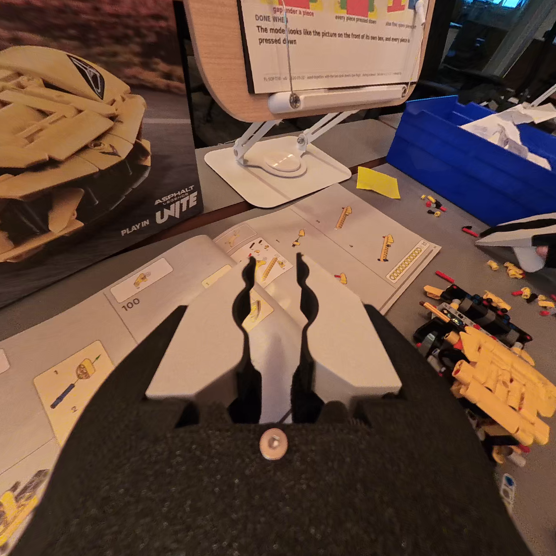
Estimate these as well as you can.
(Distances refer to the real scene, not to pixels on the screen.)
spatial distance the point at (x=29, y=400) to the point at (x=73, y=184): 6.3 inches
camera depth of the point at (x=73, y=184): 7.3 inches
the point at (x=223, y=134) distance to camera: 73.6 inches
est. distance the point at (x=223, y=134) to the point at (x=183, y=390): 85.8 inches
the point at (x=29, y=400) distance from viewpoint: 6.4 inches
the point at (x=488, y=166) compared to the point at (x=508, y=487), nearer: the point at (x=508, y=487)
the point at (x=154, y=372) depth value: 2.7 inches
